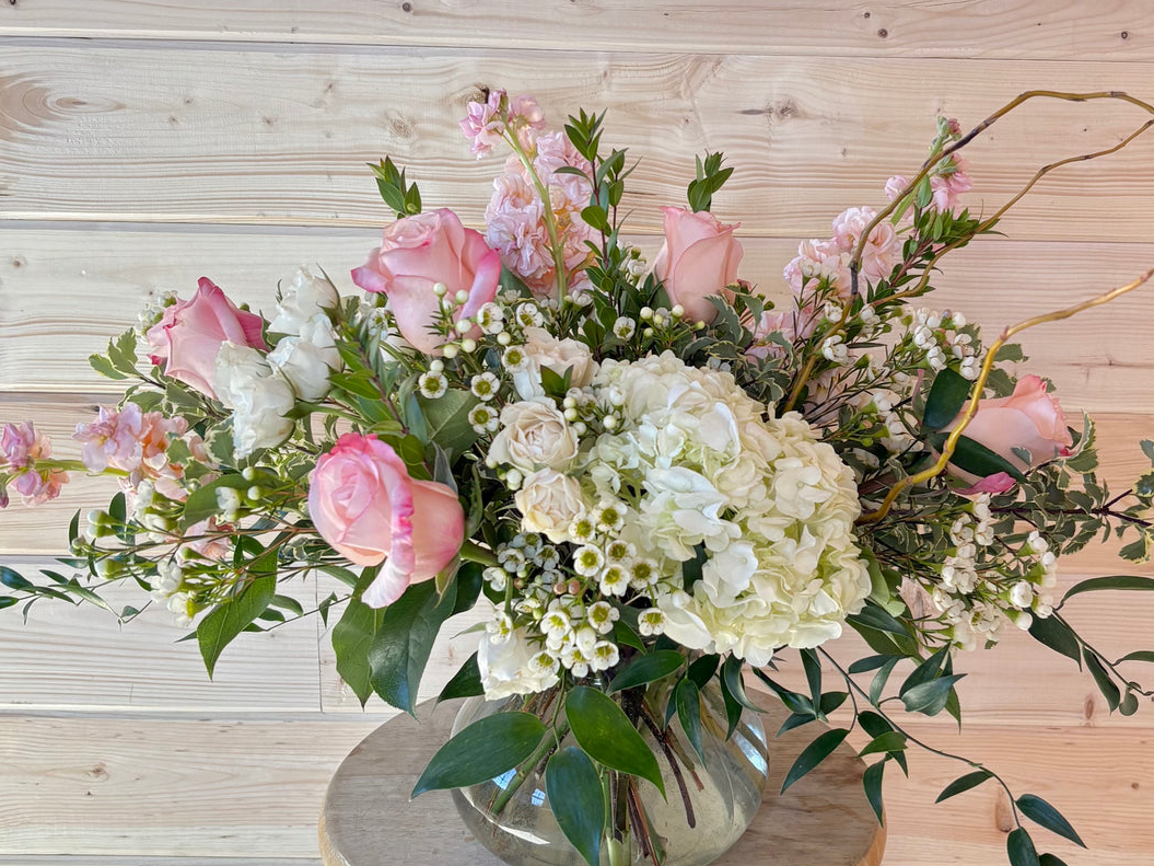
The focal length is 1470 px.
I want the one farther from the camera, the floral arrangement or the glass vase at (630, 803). The glass vase
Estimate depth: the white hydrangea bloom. 76.5 cm
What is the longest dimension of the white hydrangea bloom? 17.6 cm
